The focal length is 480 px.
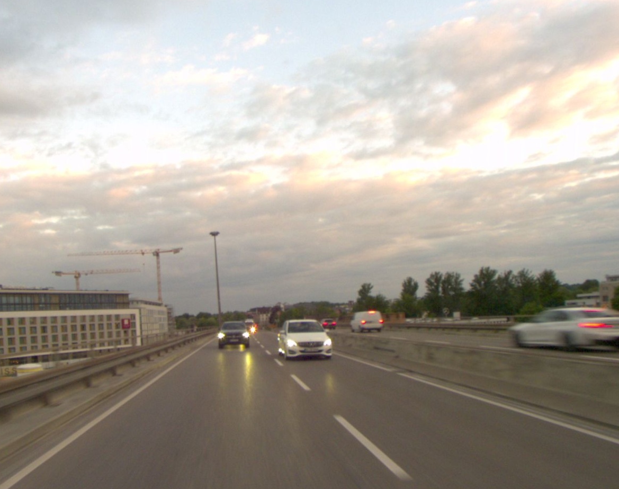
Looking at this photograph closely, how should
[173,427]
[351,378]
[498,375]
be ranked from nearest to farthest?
[173,427]
[498,375]
[351,378]

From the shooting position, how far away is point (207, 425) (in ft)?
24.1

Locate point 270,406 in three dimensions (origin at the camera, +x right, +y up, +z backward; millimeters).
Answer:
(-775, -3073, -8819)

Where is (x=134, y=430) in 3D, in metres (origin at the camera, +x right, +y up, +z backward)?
(-2.76, -2.89, -6.87)

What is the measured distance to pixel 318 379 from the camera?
12.7m

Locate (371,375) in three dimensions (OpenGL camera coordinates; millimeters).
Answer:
(1638, -3647, -13358)

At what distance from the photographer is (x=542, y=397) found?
891 cm

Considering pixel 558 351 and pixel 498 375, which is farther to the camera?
pixel 558 351

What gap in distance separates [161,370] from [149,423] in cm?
900

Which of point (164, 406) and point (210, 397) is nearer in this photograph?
point (164, 406)

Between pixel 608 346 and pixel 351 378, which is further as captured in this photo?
pixel 608 346

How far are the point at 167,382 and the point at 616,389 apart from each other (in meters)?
9.87

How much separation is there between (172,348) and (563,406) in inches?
752

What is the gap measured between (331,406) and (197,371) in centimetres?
802

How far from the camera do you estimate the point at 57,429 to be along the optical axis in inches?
252

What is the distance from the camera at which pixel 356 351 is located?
2143 cm

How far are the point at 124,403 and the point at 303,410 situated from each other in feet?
12.8

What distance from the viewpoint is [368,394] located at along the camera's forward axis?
10169 mm

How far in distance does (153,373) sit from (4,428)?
28.8 ft

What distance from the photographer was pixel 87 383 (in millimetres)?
9705

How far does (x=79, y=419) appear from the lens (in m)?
7.33

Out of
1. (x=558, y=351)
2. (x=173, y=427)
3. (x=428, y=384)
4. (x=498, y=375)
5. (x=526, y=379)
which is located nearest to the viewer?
(x=173, y=427)

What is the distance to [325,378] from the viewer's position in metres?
13.0
